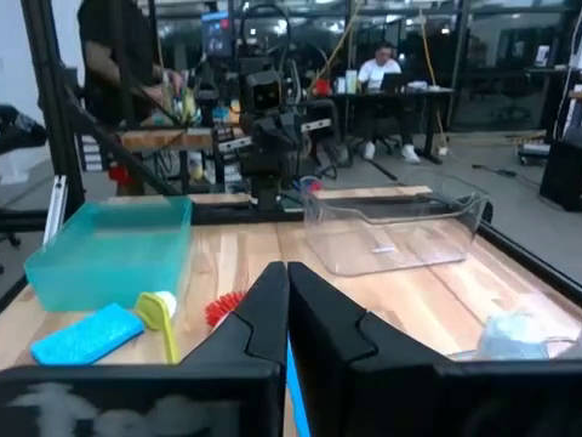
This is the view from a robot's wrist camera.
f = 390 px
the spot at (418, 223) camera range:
596 millimetres
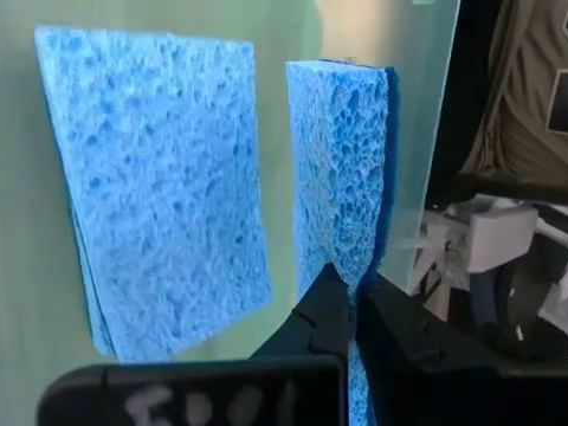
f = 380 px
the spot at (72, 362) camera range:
136 millimetres
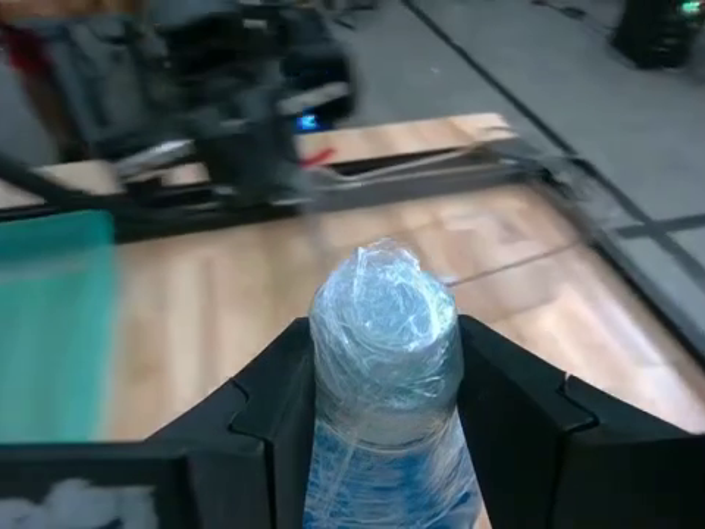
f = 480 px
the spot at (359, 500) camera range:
106 millimetres
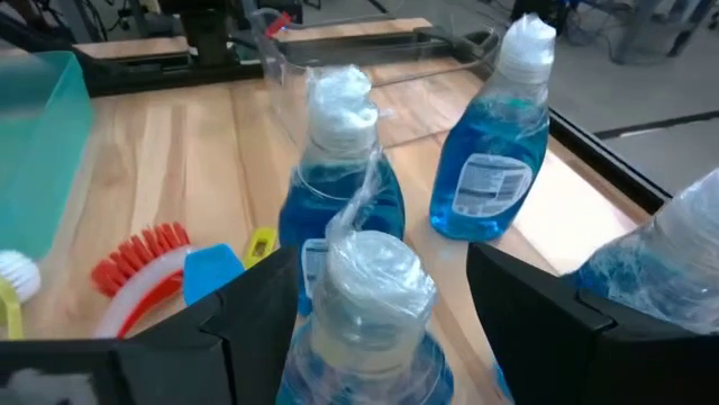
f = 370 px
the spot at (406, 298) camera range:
92 millimetres
